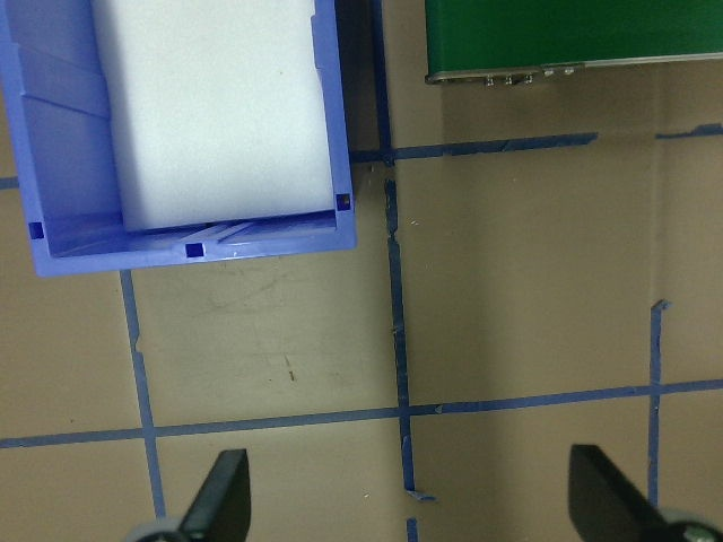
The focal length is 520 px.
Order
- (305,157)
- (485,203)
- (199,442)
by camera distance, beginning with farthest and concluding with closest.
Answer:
1. (199,442)
2. (485,203)
3. (305,157)

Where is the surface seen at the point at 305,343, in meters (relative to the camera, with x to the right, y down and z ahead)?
(-0.055, 0.066, 0.479)

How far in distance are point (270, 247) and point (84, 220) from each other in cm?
14.5

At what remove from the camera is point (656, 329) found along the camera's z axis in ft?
1.579

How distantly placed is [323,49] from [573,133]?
24.8 centimetres

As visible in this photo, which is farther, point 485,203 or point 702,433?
point 702,433

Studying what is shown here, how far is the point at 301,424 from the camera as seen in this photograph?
493 mm

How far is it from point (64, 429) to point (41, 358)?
2.83 inches

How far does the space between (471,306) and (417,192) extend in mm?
115

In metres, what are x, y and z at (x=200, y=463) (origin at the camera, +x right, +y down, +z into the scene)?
(-0.158, 0.183, 0.499)

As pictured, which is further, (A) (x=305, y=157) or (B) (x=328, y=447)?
(B) (x=328, y=447)

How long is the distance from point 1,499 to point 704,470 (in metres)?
0.683

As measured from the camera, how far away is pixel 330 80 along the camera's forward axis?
1.025 ft

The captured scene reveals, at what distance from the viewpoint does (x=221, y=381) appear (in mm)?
484

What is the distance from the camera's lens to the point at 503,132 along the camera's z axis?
0.448 metres

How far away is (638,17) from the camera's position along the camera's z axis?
0.370 meters

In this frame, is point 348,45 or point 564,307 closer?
point 348,45

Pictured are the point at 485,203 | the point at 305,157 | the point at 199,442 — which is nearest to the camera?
the point at 305,157

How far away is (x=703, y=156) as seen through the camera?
454 millimetres

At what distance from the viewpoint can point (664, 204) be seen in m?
0.461

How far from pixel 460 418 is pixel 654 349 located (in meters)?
0.191

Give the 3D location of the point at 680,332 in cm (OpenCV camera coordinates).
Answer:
(29.1, 5.6, 48.2)

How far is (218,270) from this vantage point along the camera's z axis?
0.466 metres
